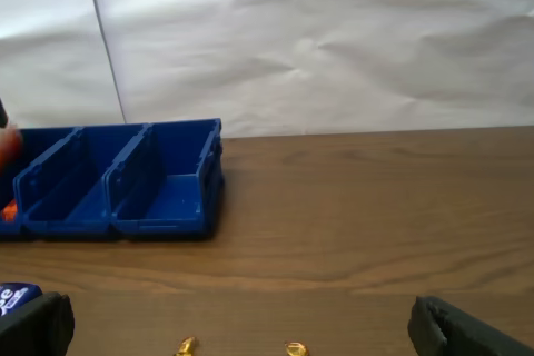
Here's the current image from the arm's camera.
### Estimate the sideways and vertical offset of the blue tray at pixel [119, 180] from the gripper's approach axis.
13.8 cm left, 10.5 cm down

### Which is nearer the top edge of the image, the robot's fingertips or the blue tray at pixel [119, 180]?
the blue tray at pixel [119, 180]

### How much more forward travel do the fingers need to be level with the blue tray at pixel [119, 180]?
26.5 cm

